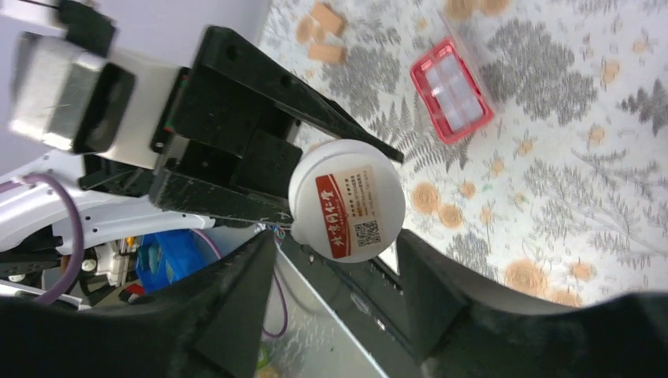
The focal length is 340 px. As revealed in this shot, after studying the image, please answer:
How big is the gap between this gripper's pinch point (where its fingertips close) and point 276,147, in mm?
104

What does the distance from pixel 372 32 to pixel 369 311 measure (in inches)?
16.18

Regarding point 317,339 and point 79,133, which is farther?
point 317,339

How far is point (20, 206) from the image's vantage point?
12.49 inches

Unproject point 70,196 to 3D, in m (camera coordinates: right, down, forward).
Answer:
(-0.246, 0.003, 0.310)

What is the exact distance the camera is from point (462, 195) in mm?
412

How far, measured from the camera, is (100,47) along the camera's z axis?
14.0 cm

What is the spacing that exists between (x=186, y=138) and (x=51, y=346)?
0.17m

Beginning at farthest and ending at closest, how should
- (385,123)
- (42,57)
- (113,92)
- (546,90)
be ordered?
(385,123), (546,90), (113,92), (42,57)

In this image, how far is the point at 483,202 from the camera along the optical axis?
395 mm

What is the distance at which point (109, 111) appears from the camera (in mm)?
158

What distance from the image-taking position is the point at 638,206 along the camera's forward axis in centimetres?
30.3

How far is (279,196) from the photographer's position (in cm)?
24.9

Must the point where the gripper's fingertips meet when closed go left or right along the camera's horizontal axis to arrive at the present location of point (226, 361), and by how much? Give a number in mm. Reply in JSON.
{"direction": "left", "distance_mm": 27}

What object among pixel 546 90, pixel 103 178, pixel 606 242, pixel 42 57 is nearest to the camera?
pixel 42 57

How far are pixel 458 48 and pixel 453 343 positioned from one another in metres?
0.39

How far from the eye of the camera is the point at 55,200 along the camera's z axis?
0.32 metres

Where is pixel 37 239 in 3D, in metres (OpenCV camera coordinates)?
(-0.352, 0.054, 0.395)

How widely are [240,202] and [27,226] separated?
28.5 centimetres

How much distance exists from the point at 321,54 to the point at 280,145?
0.36m

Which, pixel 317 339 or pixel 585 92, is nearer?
pixel 585 92

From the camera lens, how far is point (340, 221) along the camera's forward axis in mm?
123

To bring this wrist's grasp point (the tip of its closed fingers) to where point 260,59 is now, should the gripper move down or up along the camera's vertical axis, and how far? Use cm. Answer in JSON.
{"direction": "up", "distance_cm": 9.0}

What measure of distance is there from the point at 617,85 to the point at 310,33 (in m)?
0.44

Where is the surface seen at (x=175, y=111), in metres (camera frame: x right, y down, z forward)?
(-0.084, -0.042, 0.176)

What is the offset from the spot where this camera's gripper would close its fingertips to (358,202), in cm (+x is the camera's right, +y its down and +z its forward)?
(0.8, -1.5, -2.8)
